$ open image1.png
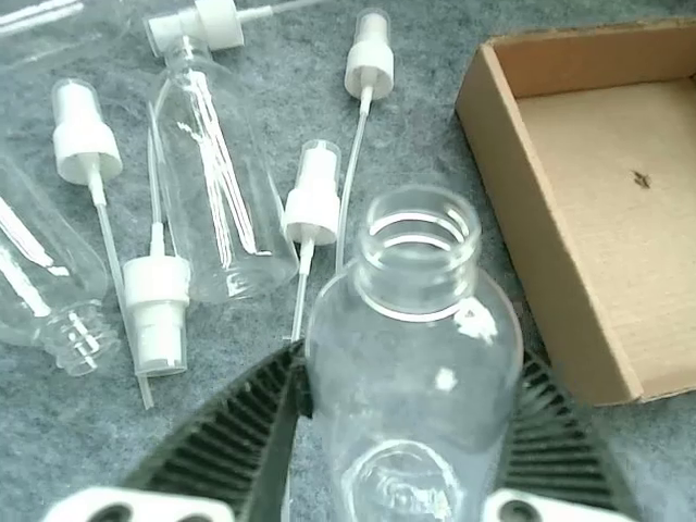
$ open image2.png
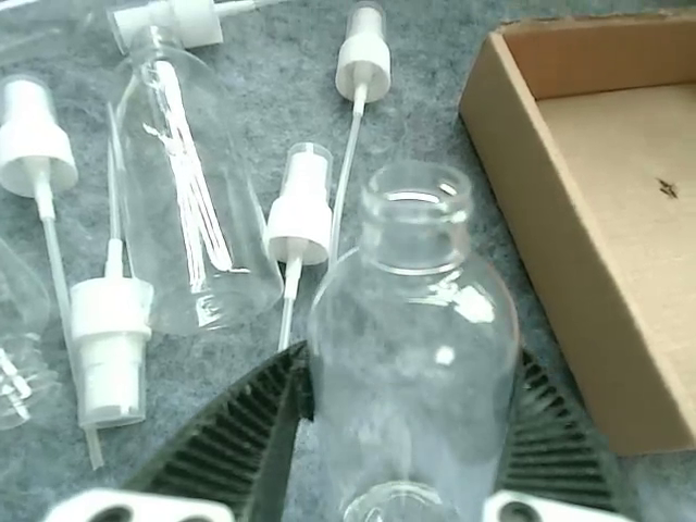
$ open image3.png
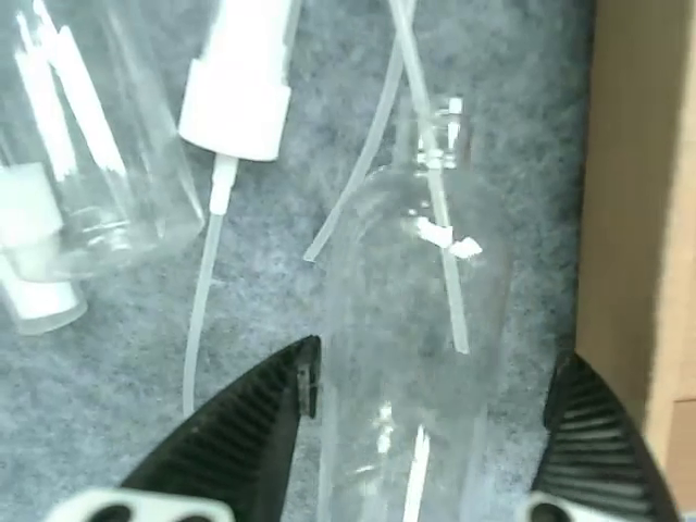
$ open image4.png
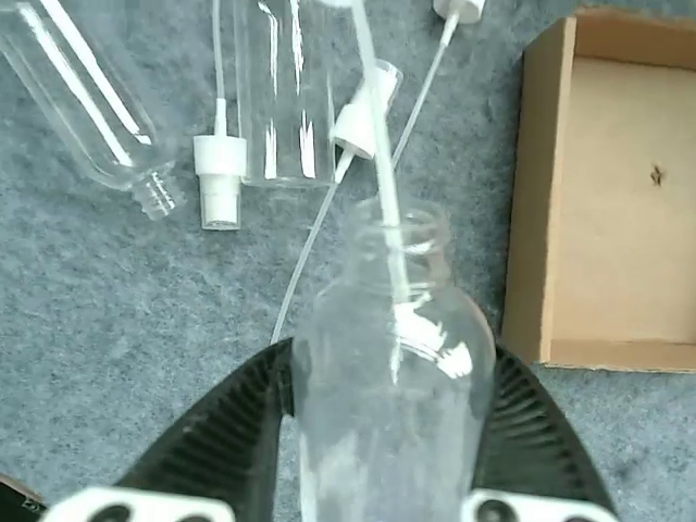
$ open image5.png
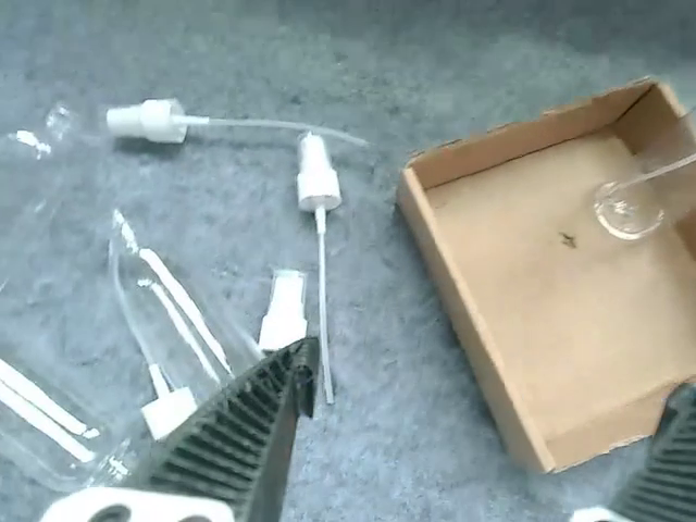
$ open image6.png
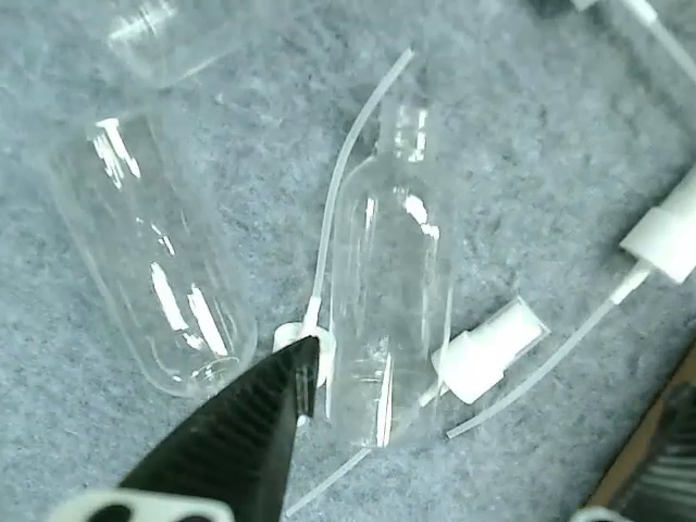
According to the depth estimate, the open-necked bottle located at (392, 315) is nineteen centimetres from the camera.
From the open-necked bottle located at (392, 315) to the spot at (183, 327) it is eight centimetres.
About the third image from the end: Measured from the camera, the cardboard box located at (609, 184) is twenty-seven centimetres away.
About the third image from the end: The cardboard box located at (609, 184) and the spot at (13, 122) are thirty centimetres apart.
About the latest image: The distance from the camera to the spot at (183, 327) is twenty centimetres.
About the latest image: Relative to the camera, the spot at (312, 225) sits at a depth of eighteen centimetres.
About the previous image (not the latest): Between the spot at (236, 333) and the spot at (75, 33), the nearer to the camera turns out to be the spot at (236, 333).
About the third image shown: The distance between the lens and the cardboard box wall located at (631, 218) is eleven centimetres.
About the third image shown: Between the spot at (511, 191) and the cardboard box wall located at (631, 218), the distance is three centimetres.
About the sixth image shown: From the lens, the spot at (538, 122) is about seventeen centimetres away.
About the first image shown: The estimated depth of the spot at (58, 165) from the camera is nineteen centimetres.
